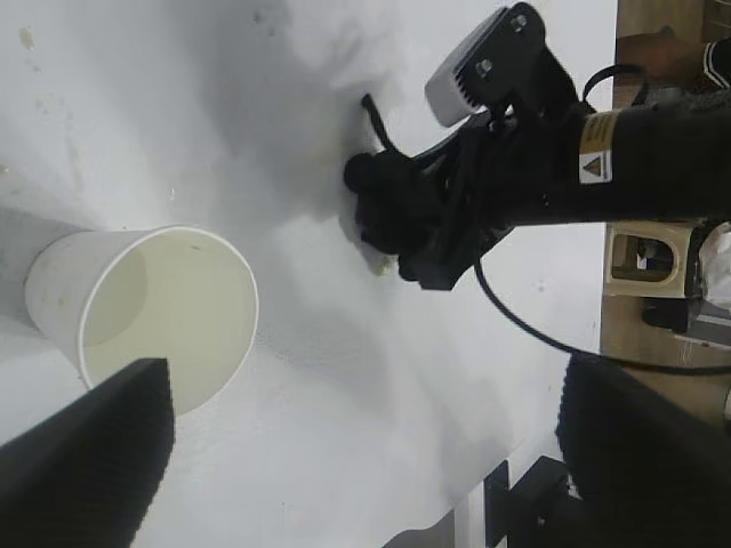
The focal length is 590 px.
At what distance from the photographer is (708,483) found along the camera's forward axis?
7.3cm

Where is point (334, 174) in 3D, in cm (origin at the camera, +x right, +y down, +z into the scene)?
(-2.4, -5.1, 36.3)

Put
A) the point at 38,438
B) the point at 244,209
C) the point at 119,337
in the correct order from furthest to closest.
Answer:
1. the point at 244,209
2. the point at 119,337
3. the point at 38,438

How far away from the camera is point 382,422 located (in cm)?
44.0

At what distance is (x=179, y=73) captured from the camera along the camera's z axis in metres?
0.277

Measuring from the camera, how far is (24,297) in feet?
0.791

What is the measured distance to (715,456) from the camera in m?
0.079

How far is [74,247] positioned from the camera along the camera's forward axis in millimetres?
224

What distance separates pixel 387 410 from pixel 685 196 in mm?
267

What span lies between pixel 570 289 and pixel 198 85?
511 mm

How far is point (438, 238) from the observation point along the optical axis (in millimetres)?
324

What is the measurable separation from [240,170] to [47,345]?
123mm

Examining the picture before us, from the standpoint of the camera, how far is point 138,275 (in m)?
0.276

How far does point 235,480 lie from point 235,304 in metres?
0.152

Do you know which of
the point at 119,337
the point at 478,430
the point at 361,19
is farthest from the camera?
the point at 478,430

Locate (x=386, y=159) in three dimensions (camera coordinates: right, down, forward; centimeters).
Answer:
(0.8, -5.8, 35.0)

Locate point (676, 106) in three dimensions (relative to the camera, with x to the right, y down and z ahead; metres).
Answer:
(0.131, -0.065, 0.255)

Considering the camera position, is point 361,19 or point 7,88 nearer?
point 7,88

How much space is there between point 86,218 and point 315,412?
0.636 ft

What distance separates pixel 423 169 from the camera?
0.343m

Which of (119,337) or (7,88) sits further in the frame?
(119,337)

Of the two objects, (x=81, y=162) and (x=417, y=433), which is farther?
(x=417, y=433)

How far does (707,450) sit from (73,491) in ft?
0.292
